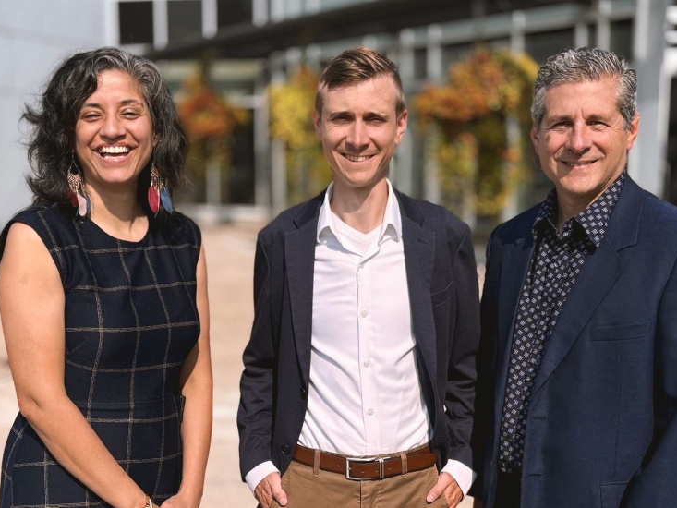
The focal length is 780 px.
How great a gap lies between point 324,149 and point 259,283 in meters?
0.49

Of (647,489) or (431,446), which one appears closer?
(647,489)

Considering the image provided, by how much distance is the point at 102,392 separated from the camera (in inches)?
80.3

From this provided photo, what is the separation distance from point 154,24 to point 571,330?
68.8ft

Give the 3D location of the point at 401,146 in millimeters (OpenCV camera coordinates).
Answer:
(1294, -2216, 16014)

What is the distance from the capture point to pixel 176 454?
2212 mm

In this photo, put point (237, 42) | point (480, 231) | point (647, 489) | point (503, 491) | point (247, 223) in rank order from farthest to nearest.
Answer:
1. point (247, 223)
2. point (237, 42)
3. point (480, 231)
4. point (503, 491)
5. point (647, 489)

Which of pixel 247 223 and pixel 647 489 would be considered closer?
pixel 647 489

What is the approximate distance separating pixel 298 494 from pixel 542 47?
486 inches

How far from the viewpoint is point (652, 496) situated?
6.10 feet

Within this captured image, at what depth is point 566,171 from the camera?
6.78ft

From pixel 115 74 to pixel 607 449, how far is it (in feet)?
5.32

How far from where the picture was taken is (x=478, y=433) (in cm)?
246

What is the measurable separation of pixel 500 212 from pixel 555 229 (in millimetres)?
10367

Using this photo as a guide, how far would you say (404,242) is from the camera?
241cm

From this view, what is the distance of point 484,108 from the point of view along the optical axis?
10861 millimetres

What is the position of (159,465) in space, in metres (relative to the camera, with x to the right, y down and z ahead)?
(-0.49, 0.58, 2.15)

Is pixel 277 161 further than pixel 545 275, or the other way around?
pixel 277 161

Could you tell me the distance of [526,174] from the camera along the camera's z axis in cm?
1137

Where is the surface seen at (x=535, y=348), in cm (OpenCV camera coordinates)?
(54, 26, 213)

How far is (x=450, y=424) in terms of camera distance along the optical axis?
243 centimetres

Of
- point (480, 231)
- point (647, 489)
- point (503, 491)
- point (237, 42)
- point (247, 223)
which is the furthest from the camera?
point (247, 223)

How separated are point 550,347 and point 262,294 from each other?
0.92m
